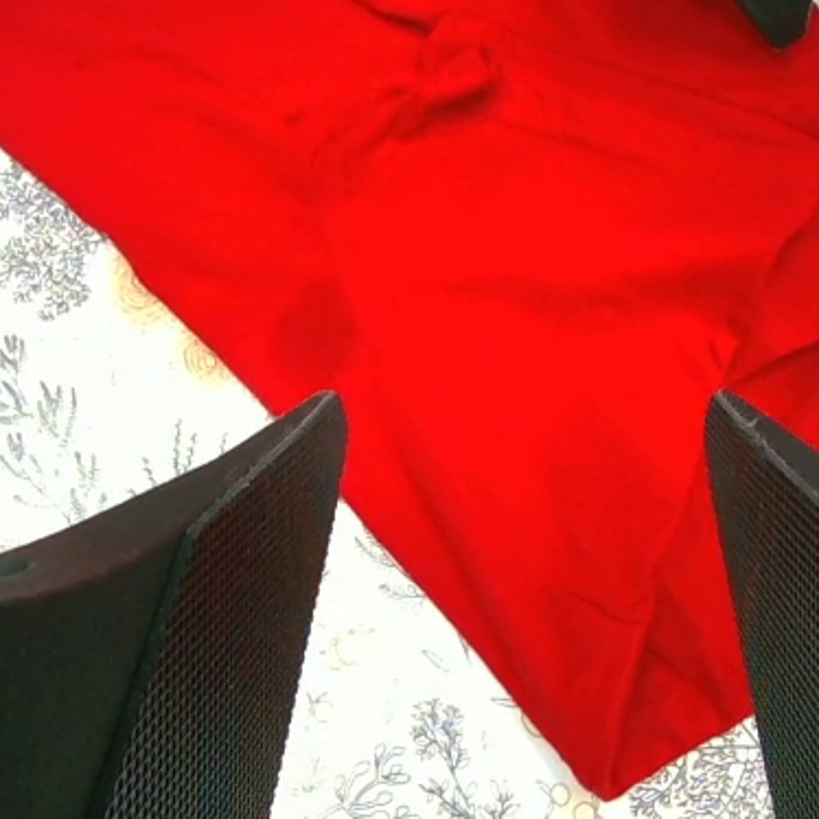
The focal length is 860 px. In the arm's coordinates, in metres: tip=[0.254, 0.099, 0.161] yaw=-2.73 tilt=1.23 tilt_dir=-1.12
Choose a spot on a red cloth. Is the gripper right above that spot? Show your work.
Red cloth: at (406, 112)
Spot straight below the gripper: (573, 512)
Offset right in the picture ~ -0.063 m
Offset up in the picture ~ 0.154 m
Picture right, in the arm's axes = (cos(yaw), sin(yaw)) = (cos(-2.73), sin(-2.73)) = (-0.916, -0.400)
Picture up, in the arm's axes = (-sin(yaw), cos(yaw)) = (0.400, -0.916)
Move = offset right * picture right + offset up * picture up = -0.063 * (-0.916, -0.400) + 0.154 * (0.400, -0.916) = (0.119, -0.116) m
New position = tip + move = (0.254, 0.099) + (0.119, -0.116) = (0.373, -0.017) m
Distance to move = sqrt(0.119**2 + (-0.116)**2) = 0.166 m
Lined up (within 0.02 m)? 0.166 >= 0.02, so no
